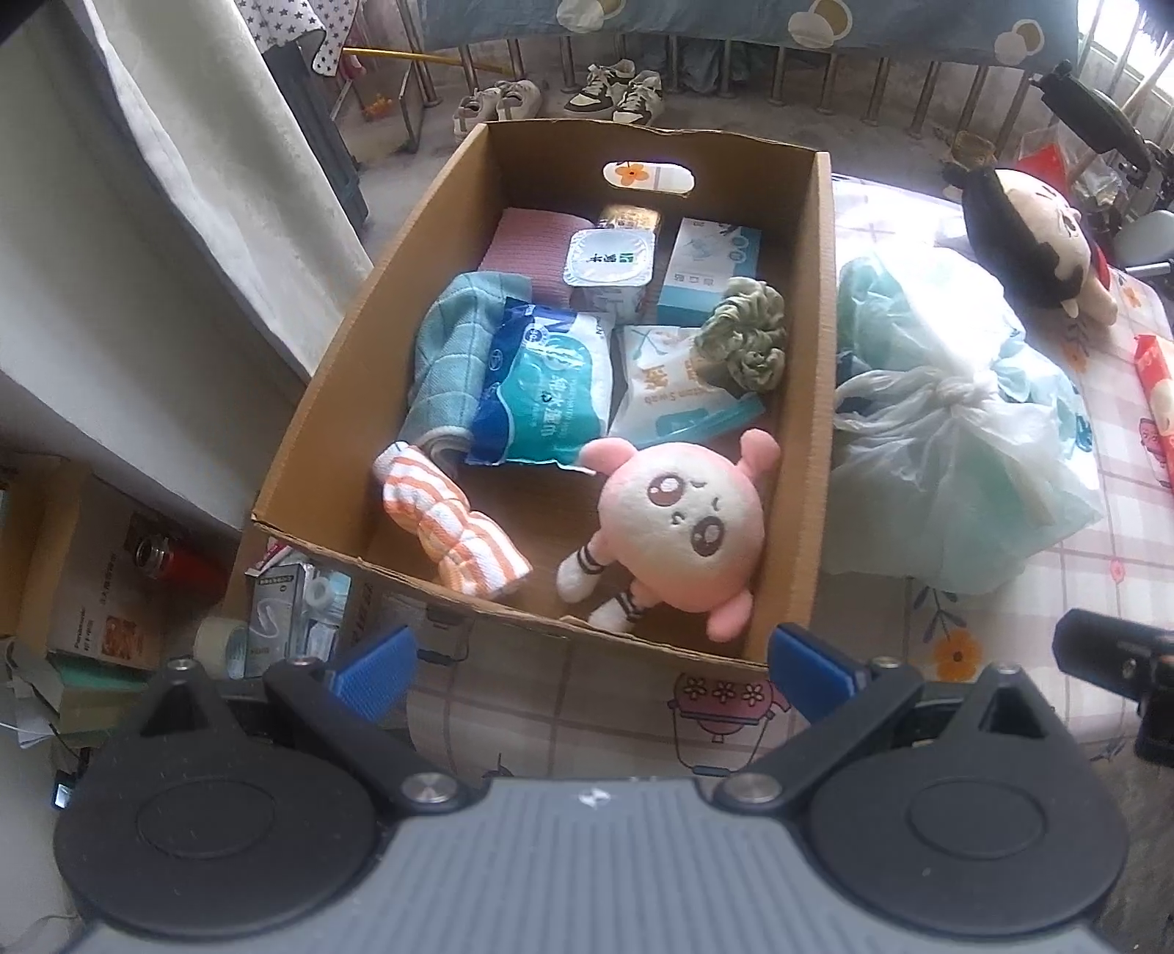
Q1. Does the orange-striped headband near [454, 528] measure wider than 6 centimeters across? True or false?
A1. false

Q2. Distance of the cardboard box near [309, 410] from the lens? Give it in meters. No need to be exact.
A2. Its depth is about 0.28 meters.

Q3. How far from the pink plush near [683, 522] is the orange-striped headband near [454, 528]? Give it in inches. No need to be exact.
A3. Roughly 5 inches.

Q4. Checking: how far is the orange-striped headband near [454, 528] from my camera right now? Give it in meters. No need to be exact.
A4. 0.31 meters, roughly.

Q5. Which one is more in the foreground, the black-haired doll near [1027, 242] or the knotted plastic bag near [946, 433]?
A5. It looks like the knotted plastic bag is nearer.

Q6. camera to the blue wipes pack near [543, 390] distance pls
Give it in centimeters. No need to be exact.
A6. Somewhere near 33 centimeters.

